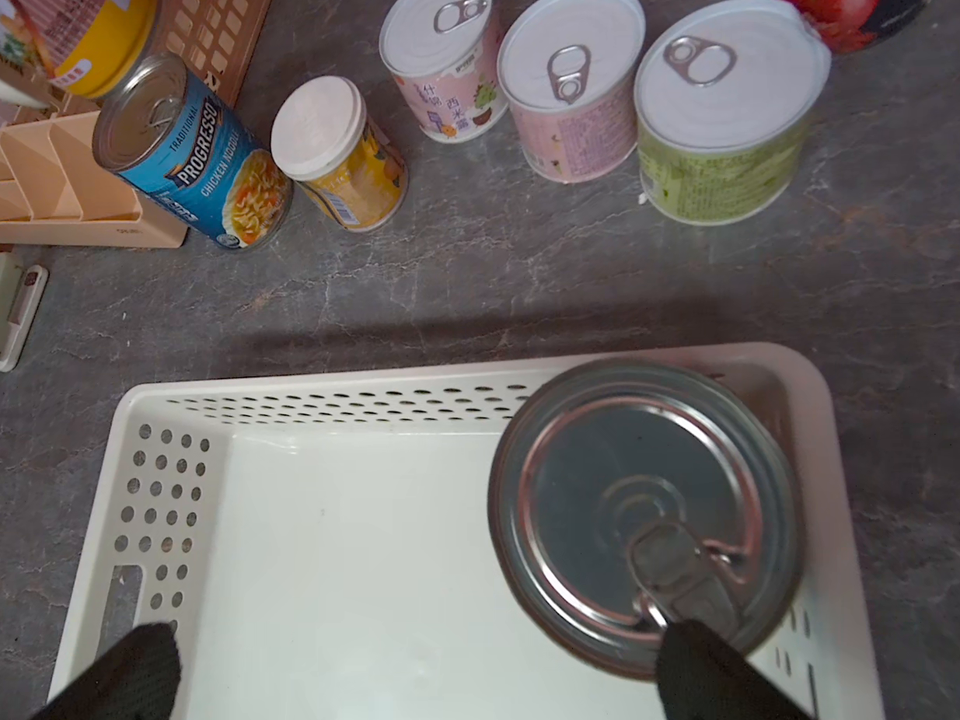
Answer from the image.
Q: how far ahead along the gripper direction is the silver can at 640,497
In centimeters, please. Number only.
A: 6.1
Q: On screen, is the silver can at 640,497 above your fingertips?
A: yes
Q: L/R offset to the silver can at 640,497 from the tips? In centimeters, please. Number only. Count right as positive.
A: 6.9
